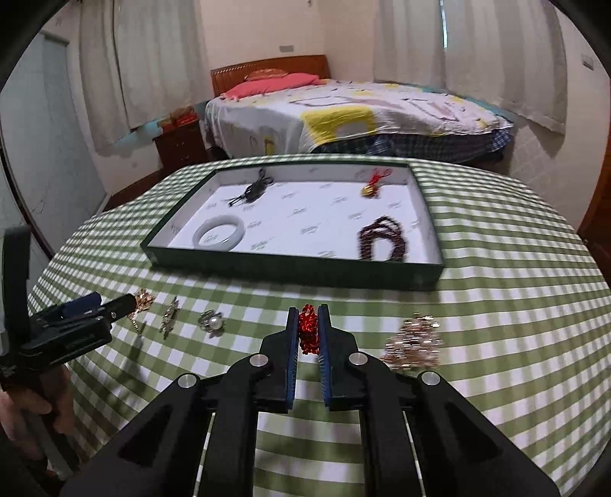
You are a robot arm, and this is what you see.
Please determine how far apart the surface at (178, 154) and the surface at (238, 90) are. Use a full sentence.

The direct distance between the surface at (178, 154) and the surface at (238, 90) works out to 81.3 centimeters.

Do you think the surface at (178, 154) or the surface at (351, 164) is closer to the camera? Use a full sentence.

Of the surface at (178, 154) and the surface at (351, 164), the shallower in depth is the surface at (351, 164).

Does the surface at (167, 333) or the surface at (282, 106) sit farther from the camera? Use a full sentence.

Given the surface at (167, 333) and the surface at (282, 106), the farther one from the lens is the surface at (282, 106).

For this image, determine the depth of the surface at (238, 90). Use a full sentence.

The distance from the camera to the surface at (238, 90) is 167.6 centimeters.

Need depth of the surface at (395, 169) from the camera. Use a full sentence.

The z-distance from the camera to the surface at (395, 169) is 31.8 centimeters.

